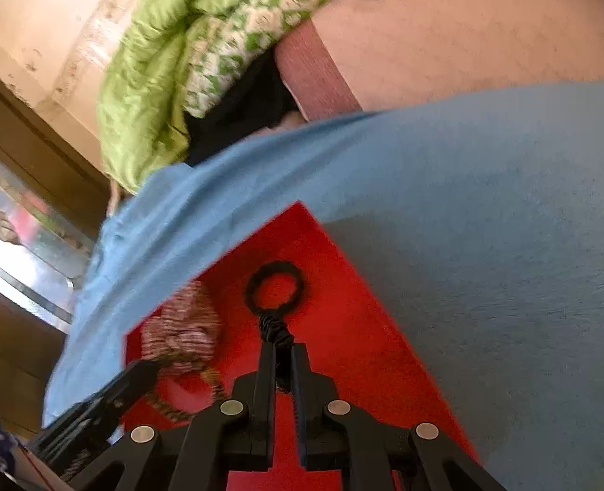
<question>How far back from the point at [405, 377] is the point at [440, 191] along the optical axis in inches? Format: JSON</question>
<answer>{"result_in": 3.0}</answer>
<question>Depth reading at the point at [461, 164] in inches? Format: JSON</question>
<answer>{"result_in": 9.0}</answer>
<question>Which is the far one, the point at [244, 115] or the point at [213, 191]? Format: JSON</question>
<answer>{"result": "point at [244, 115]"}</answer>
<question>The point at [216, 223] is how far from the camera in inches? Format: JSON</question>
<answer>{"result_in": 14.2}</answer>
<question>Let me know the depth of the point at [90, 332]. Report lengths in inches. Format: JSON</question>
<answer>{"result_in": 14.5}</answer>
<question>Judging from the image, how far is the point at [216, 223] from the point at [440, 191] in inches? Format: JSON</question>
<answer>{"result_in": 10.5}</answer>
<question>How long would a straight line from the point at [405, 377] to the point at [244, 115] be in inches? Format: JSON</question>
<answer>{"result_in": 19.5}</answer>
